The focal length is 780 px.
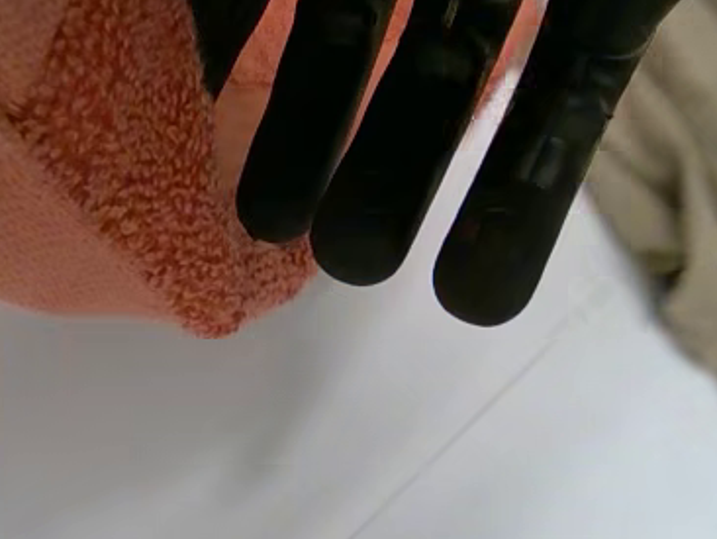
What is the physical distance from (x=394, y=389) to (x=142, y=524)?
0.101 meters

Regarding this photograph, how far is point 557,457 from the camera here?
12.09 inches

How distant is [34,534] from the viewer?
20.1cm

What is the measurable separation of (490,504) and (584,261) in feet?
0.384

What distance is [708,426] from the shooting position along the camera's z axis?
356mm

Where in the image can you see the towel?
[61, 153]

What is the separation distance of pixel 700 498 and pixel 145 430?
0.798ft

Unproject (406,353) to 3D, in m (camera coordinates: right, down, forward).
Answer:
(0.017, 0.030, 0.283)

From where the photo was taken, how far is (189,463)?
0.753ft

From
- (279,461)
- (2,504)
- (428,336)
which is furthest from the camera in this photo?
(428,336)

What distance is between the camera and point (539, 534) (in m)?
0.293

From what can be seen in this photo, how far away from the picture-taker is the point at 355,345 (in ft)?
0.891

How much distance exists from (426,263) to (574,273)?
7.7cm

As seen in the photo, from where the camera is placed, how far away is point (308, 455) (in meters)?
0.251

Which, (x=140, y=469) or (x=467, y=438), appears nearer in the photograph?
(x=140, y=469)

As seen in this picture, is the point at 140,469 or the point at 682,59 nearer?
the point at 140,469

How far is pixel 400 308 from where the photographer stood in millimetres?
286

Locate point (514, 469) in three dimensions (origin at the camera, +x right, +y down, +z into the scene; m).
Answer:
(0.057, 0.074, 0.295)
